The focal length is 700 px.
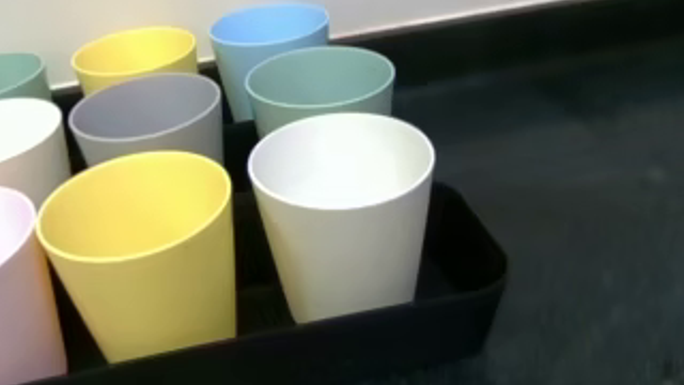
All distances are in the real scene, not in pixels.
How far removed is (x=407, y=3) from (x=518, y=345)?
12.39 inches

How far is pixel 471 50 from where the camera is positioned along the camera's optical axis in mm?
563

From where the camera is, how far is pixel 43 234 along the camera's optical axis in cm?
26.8

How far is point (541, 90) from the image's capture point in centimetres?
54.7

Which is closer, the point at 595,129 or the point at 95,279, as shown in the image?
the point at 95,279

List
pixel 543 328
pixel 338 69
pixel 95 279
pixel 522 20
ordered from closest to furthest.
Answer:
pixel 95 279, pixel 543 328, pixel 338 69, pixel 522 20

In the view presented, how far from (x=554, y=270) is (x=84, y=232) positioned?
22.9 centimetres

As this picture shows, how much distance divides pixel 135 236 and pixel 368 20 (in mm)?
299

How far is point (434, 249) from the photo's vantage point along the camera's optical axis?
36.2 cm

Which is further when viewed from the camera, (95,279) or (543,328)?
(543,328)

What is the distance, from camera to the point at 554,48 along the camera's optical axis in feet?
1.909

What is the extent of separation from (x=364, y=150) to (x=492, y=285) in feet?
0.300

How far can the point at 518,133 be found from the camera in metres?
0.481

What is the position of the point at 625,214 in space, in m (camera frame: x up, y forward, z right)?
(-0.012, 0.391, 0.152)

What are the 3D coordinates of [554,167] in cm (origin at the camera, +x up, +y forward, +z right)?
(1.5, 43.9, 12.9)

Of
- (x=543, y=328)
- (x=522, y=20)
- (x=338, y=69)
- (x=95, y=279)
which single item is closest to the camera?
(x=95, y=279)

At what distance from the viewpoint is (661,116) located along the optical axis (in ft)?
1.601

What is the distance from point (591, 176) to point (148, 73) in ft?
0.877

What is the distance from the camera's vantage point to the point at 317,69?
0.408m

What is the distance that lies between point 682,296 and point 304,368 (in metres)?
0.178

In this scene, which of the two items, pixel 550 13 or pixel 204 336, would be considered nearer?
pixel 204 336

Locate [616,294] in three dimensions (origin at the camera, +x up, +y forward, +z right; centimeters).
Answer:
(-4.7, 33.6, 12.7)

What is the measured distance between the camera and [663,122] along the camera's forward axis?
0.481 m
